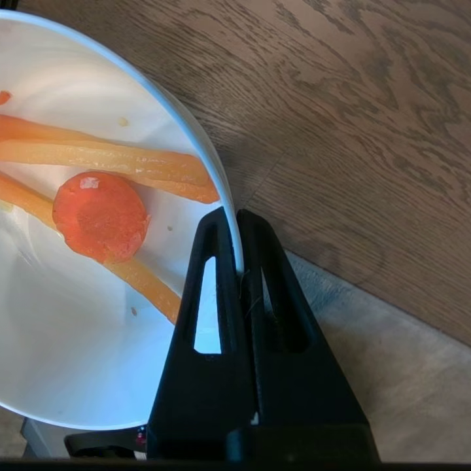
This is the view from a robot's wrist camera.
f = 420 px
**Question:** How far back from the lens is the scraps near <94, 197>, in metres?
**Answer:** 0.135 m from the camera.

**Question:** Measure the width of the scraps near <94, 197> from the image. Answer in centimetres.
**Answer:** Roughly 3.2 cm.

